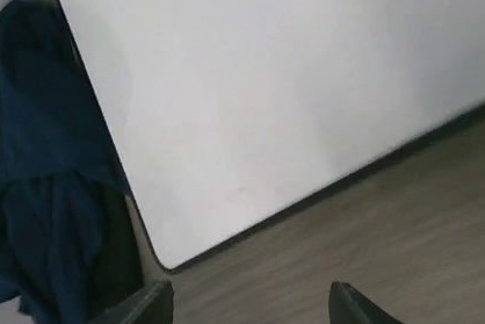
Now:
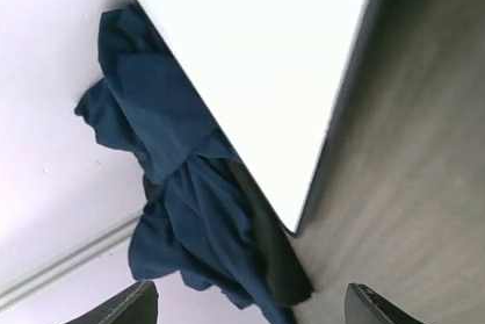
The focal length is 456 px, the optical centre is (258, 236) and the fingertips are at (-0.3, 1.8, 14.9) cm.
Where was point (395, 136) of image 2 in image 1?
[316, 224]
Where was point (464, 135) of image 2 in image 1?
[371, 238]
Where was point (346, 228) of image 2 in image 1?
[224, 277]
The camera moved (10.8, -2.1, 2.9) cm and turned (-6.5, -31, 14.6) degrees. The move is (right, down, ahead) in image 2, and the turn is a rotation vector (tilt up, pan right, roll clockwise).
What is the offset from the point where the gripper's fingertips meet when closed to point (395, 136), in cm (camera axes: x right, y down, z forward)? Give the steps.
Match in image 1: (316, 224)
Lens distortion: small
Without the rotation = (316, 224) rotated by (6.5, 31, -14.6) degrees = (602, 105)
Parallax in x = 602 − 395 = 207 px
Pixels from centre = 602 − 258 = 344 px
Depth = (focal length × move right − pixels from centre × move ahead) / parallax = (456 × 10.8 − 344 × 2.9) / 207 = (4924.8 − 997.6) / 207 = 3927.2 / 207 = 19.0 cm
Right of the camera = (x − centre x) × depth / focal length = (395 − 258) × 19.0 / 456 = 5.7 cm
Down from the camera = (y − centre y) × depth / focal length = (136 − 236) × 19.0 / 456 = -4.2 cm
Offset = (right, down, depth) − fingertips = (5.7, -4.2, 19.0) − (-0.3, 1.8, 14.9) = (6.0, -6.0, 4.1) cm
Between the fingers? no
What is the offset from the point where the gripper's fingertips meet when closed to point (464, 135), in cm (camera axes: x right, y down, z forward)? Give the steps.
Match in image 1: (371, 238)
Lens distortion: small
Without the rotation = (371, 238) rotated by (6.5, 31, -14.6) degrees = (700, 96)
Parallax in x = 700 − 464 = 236 px
Pixels from centre = 700 − 258 = 442 px
Depth = (focal length × move right − pixels from centre × move ahead) / parallax = (456 × 10.8 − 442 × 2.9) / 236 = (4924.8 − 1281.8) / 236 = 3643 / 236 = 15.4 cm
Right of the camera = (x − centre x) × depth / focal length = (464 − 258) × 15.4 / 456 = 7.0 cm
Down from the camera = (y − centre y) × depth / focal length = (135 − 236) × 15.4 / 456 = -3.4 cm
Offset = (right, down, depth) − fingertips = (7.0, -3.4, 15.4) − (-0.3, 1.8, 14.9) = (7.3, -5.2, 0.5) cm
Between the fingers? no
